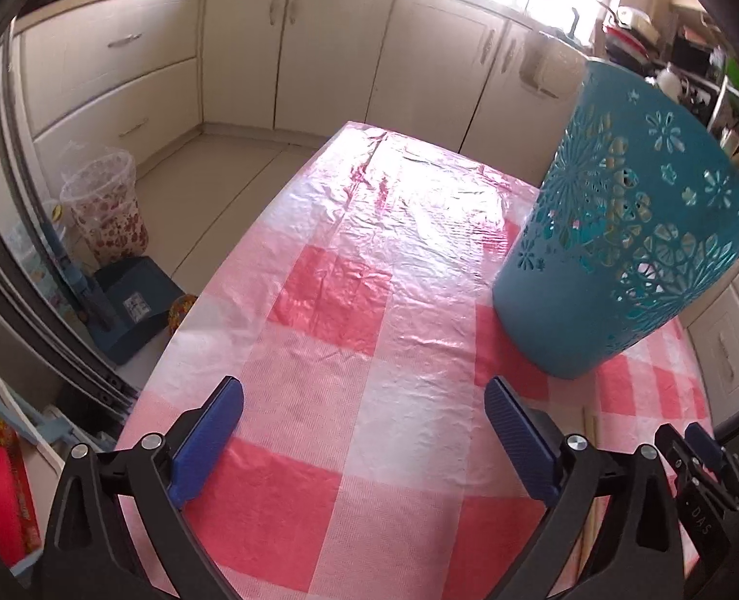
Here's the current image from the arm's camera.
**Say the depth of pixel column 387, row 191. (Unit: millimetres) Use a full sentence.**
Relative to the camera, pixel column 387, row 191 sits at a depth of 220 mm.

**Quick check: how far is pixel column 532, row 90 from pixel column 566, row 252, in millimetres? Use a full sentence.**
The segment joining pixel column 532, row 90 and pixel column 566, row 252 has a length of 1013 mm.

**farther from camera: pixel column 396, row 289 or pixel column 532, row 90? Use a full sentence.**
Out of pixel column 396, row 289 and pixel column 532, row 90, the one further from the camera is pixel column 532, row 90.

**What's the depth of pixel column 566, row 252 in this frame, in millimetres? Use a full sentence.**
Along the camera's viewing axis, pixel column 566, row 252 is 115 mm out.

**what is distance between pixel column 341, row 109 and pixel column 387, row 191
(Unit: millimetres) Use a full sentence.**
The Euclidean distance from pixel column 341, row 109 to pixel column 387, row 191 measures 936 mm.

